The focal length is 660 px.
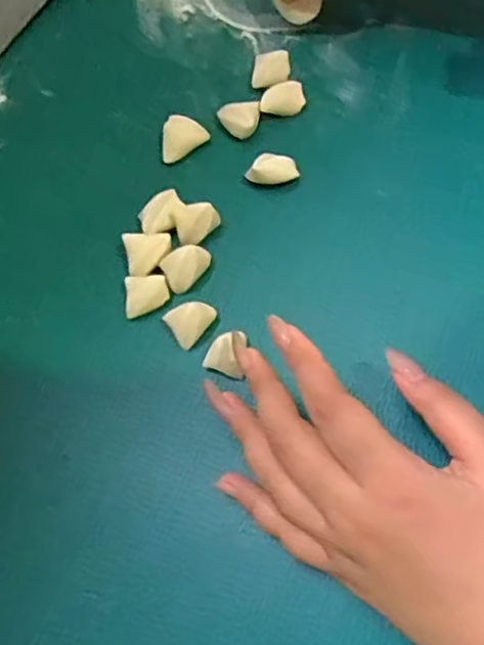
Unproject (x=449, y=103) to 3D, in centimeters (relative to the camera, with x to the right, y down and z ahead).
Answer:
(12.7, -13.4, 37.9)

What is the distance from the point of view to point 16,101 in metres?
0.43

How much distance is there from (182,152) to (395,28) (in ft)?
0.53

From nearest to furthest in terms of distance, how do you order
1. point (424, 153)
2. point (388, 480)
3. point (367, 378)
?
point (388, 480), point (367, 378), point (424, 153)

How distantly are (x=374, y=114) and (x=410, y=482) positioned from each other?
0.23m

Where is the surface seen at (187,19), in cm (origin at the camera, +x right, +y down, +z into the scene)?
(-3.6, -20.2, 42.8)

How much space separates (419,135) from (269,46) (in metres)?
0.12

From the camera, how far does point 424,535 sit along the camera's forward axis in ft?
0.82

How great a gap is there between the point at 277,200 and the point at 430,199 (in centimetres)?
8.7

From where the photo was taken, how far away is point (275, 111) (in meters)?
0.39

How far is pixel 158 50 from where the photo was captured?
0.42m

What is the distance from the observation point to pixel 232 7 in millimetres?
428

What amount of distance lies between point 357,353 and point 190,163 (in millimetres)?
152

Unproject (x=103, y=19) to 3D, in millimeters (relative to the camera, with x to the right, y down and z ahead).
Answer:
(-92, -205, 440)

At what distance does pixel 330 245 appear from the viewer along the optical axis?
36.0 cm

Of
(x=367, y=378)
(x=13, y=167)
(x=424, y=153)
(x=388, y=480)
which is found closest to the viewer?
(x=388, y=480)

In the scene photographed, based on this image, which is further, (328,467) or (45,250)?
(45,250)

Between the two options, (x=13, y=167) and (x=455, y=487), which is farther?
(x=13, y=167)

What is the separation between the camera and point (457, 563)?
9.81 inches

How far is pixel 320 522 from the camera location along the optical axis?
27.4cm

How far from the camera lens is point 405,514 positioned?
0.821 feet

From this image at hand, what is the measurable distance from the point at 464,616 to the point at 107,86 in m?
0.35

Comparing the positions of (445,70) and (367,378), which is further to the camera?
(445,70)
